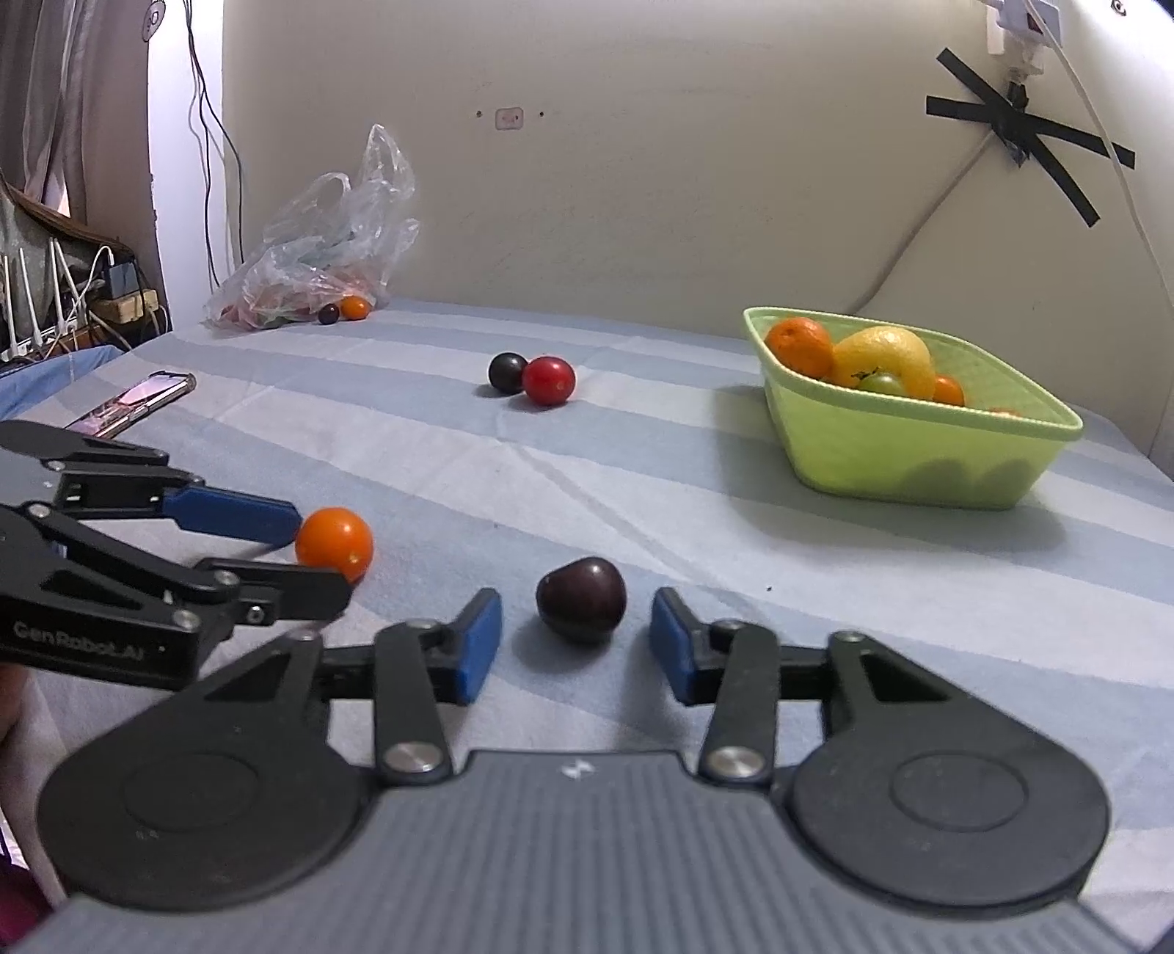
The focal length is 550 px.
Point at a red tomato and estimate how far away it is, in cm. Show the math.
Pixel: (548, 379)
Endpoints: (522, 381), (575, 381)
Size in pixels = 575 - 522 = 53 px
Real size: about 3.0 cm
Distance from the camera = focal length * real size / size in pixels = 550 * 3.0 / 53 = 31.1 cm
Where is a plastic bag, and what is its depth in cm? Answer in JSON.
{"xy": [340, 240], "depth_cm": 54.6}
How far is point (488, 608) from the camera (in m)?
0.125
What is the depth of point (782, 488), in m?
0.232
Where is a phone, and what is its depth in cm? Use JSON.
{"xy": [161, 389], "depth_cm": 35.4}
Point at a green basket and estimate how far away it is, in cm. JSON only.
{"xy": [850, 442], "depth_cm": 20.0}
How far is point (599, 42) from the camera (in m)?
0.409
